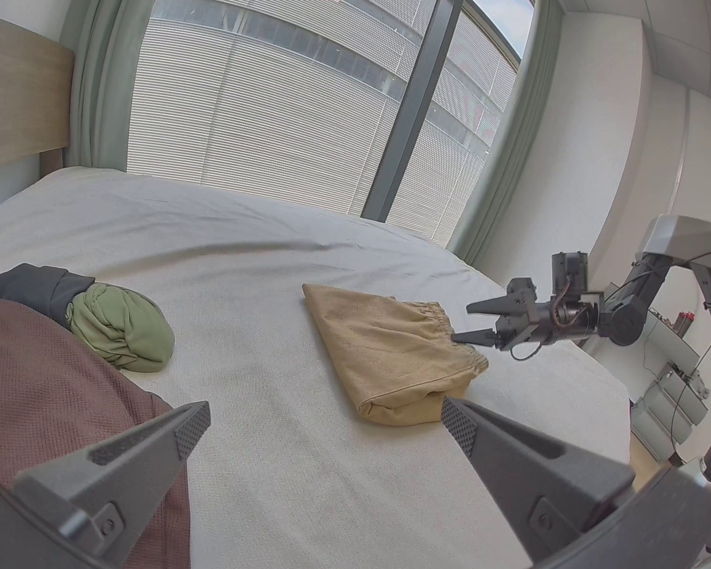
The offset in depth of point x=155, y=186 relative to point x=365, y=384 is 0.38 m.
From the look of it, point x=408, y=185 is 1.49 m from the camera.
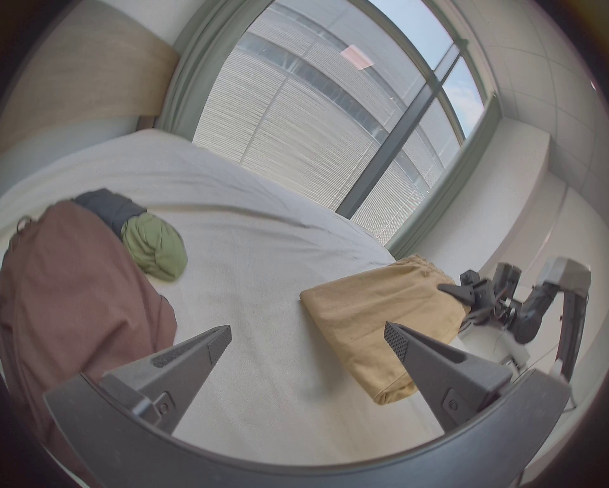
The offset in depth of point x=324, y=277 relative to point x=268, y=340 is 0.23 m.
From the look of it, point x=355, y=354 is 0.18 m from the camera.
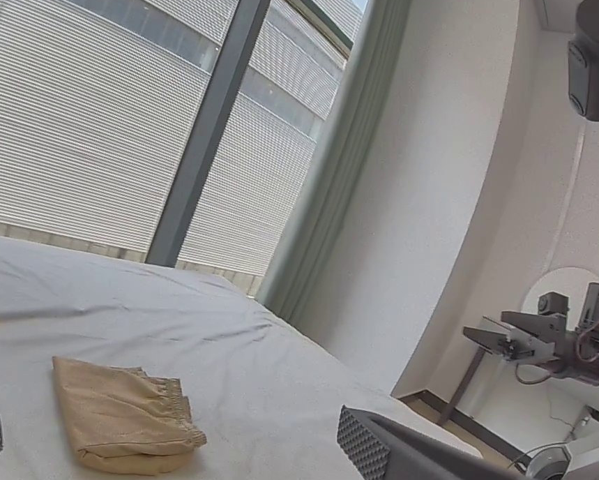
From the look of it, point x=156, y=28 is 1.40 m from the camera.
